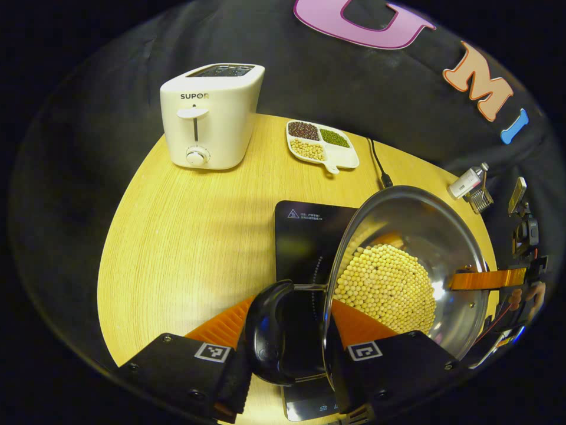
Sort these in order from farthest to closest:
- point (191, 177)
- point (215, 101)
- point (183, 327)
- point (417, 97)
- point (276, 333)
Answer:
1. point (417, 97)
2. point (191, 177)
3. point (215, 101)
4. point (183, 327)
5. point (276, 333)

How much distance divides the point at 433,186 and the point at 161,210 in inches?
25.88

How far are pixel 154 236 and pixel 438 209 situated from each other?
1.075ft

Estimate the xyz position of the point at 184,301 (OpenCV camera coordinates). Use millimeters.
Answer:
(-101, 101, 152)

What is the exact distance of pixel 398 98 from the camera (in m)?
0.323

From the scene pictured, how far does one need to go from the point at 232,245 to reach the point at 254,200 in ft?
0.250

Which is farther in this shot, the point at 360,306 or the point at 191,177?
the point at 191,177

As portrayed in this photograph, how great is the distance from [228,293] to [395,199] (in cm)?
19.5

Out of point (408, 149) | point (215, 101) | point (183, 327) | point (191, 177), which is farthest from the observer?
point (408, 149)

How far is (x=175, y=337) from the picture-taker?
5.8 cm

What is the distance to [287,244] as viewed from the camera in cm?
17.8

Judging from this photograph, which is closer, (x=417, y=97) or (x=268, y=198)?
(x=268, y=198)

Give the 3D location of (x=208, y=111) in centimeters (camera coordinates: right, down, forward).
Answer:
(-8.1, -12.2, 16.4)

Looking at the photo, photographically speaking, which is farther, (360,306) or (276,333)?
(360,306)

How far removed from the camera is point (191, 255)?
183mm

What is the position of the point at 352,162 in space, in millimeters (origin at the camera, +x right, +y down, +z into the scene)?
(139, -115, 350)

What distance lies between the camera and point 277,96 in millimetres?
362

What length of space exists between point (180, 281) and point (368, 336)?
0.582ft

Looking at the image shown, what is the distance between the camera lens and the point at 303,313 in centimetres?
13.5

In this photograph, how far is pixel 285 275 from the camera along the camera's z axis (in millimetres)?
161

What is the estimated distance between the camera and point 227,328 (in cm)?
8.4

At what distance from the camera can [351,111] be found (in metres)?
0.387

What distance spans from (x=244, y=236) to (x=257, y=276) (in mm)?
55
